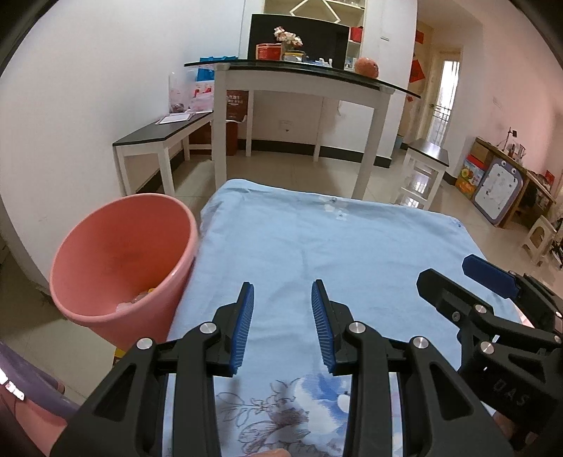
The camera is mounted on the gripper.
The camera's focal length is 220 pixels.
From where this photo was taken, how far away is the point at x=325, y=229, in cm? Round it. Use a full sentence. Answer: The range from the camera to the point at x=325, y=229 is 32 cm.
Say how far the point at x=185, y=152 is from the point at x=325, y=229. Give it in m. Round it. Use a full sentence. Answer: The direct distance between the point at x=185, y=152 and the point at x=325, y=229 works out to 1.71 m.
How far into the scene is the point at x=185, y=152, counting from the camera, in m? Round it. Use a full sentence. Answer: The camera sees the point at x=185, y=152 at a depth of 1.62 m.
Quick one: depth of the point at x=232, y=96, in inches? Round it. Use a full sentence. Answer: The camera is separated from the point at x=232, y=96 by 57 in.
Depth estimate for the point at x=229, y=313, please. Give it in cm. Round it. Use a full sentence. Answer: The estimated depth of the point at x=229, y=313 from the camera is 9 cm.
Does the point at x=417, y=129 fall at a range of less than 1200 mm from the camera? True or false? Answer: False
